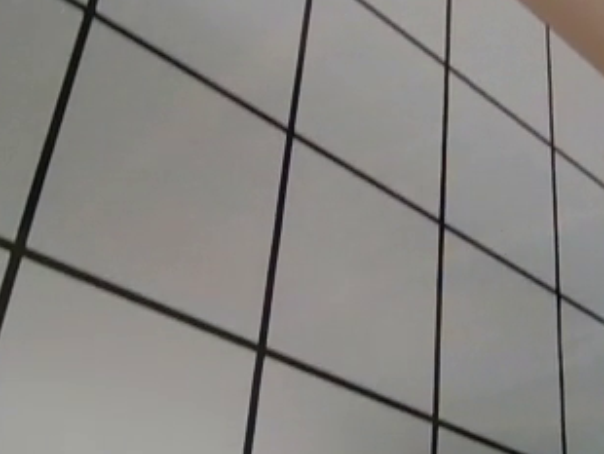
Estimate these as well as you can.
The z-distance from the camera to pixel x=281, y=304 is thirty centimetres.
Seen from the camera, pixel x=137, y=279 lies at a depth of twenty-six centimetres.
The distance of pixel x=301, y=225 from pixel x=281, y=304 is about four centimetres.
The front-to-back separation from pixel x=301, y=225 back to pixel x=601, y=201 is nineteen centimetres.
By my estimate, pixel x=464, y=373 is thirty-seven centimetres from the camera.
The depth of pixel x=318, y=158 is thirty-four centimetres.
Measured from the camera, pixel x=193, y=149 is thirty centimetres away.
